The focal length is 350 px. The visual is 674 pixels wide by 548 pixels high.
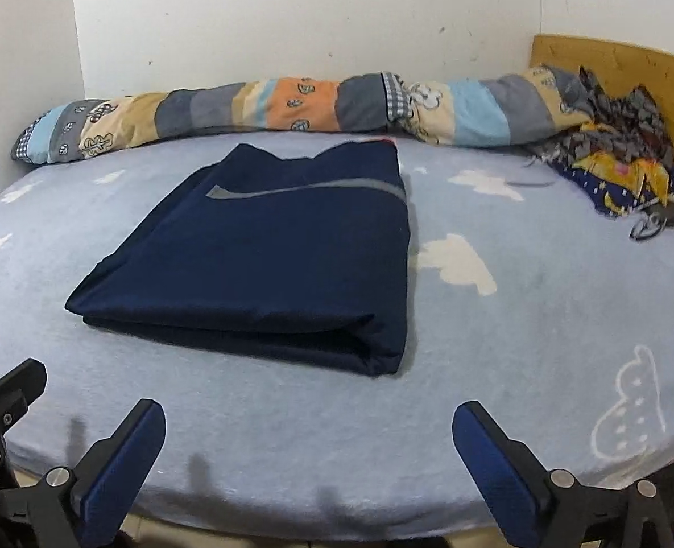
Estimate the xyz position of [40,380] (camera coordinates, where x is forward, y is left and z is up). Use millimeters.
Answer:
(116, 141, -48)

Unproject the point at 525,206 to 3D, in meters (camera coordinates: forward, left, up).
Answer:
(0.471, -0.288, 0.106)

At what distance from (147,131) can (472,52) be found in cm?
125.2

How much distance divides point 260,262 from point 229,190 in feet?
0.547

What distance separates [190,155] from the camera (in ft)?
2.257

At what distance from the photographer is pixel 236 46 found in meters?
1.124

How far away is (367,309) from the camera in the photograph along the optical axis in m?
0.213

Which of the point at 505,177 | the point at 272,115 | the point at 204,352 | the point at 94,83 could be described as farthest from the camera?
the point at 94,83

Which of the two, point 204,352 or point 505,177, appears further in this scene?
point 505,177

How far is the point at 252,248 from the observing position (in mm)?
270

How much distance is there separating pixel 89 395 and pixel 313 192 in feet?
0.899

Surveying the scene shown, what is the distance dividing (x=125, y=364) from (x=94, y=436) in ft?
0.216

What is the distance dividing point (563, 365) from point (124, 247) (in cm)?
41.1

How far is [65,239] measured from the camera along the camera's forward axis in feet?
1.277

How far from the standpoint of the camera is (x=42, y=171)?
792 mm

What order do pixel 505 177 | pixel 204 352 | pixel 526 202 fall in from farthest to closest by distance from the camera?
pixel 505 177 > pixel 526 202 > pixel 204 352

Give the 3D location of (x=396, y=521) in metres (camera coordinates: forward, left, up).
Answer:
(0.169, -0.039, -0.147)

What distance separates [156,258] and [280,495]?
213 millimetres

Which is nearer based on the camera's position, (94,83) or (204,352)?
(204,352)

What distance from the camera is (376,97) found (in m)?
0.736

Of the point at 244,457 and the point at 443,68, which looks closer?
the point at 244,457

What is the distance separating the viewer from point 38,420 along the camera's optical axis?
17.7cm

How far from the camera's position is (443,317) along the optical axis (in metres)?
0.275
